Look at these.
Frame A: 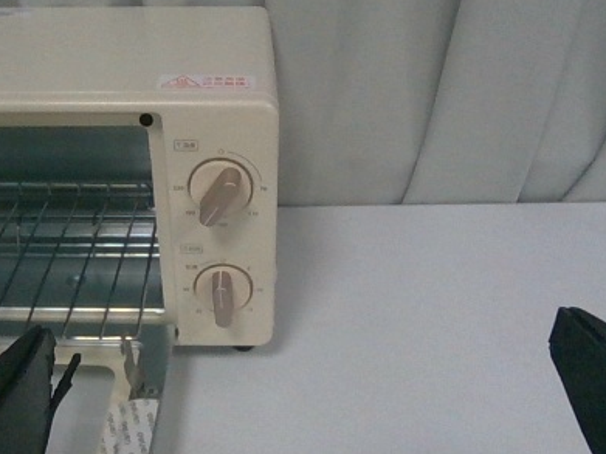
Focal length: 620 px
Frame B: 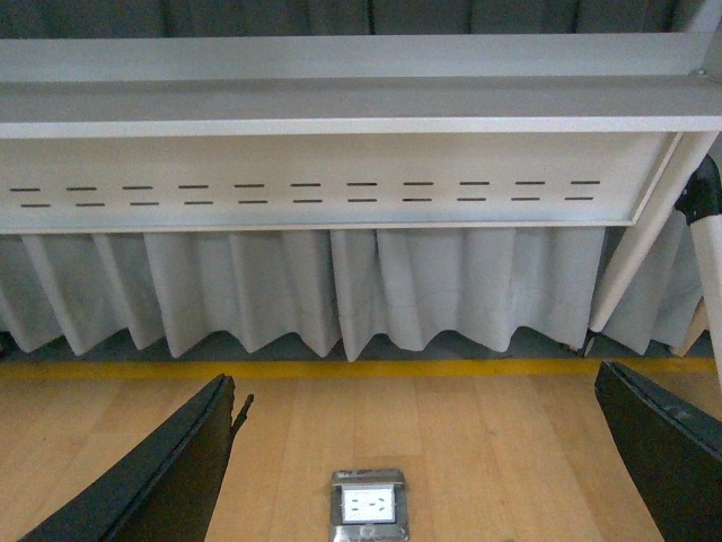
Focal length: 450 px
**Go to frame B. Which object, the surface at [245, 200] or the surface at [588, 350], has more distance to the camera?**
surface at [588, 350]

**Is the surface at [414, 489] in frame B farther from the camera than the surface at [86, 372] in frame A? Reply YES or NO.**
YES

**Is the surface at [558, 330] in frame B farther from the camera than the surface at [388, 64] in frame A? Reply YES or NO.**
YES

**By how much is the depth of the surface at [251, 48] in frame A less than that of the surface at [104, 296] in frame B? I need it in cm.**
52.1

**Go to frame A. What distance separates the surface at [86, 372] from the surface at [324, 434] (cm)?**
17.0

